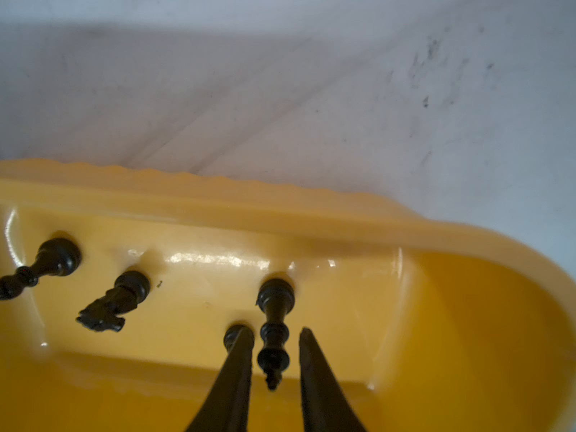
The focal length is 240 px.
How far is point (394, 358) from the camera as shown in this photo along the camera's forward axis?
0.482 ft

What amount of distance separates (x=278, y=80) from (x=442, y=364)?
0.455ft

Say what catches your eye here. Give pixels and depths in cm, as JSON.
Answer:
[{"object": "black bishop", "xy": [38, 269], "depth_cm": 11.0}, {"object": "black knight", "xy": [116, 302], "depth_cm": 11.4}]

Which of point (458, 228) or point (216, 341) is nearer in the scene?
point (458, 228)

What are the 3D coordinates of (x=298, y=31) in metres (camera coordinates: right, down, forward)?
(0.004, -0.069, 0.094)

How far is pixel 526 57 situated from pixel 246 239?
0.138m

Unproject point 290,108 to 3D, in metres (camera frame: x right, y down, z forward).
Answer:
(0.001, -0.044, 0.104)

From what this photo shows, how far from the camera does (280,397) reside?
0.161 meters

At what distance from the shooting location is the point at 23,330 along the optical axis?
0.447 feet

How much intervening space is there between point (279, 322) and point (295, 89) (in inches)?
3.79

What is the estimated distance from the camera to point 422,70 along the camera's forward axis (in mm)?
100

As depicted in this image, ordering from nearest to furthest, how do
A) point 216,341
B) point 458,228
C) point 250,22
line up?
point 458,228 < point 250,22 < point 216,341

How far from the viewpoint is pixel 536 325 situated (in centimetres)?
7.3

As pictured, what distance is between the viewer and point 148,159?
11.1 cm

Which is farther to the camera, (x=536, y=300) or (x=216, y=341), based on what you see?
(x=216, y=341)

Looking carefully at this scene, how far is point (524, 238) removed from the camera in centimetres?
12.8

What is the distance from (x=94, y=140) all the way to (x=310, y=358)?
0.127 m

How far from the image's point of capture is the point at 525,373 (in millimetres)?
81
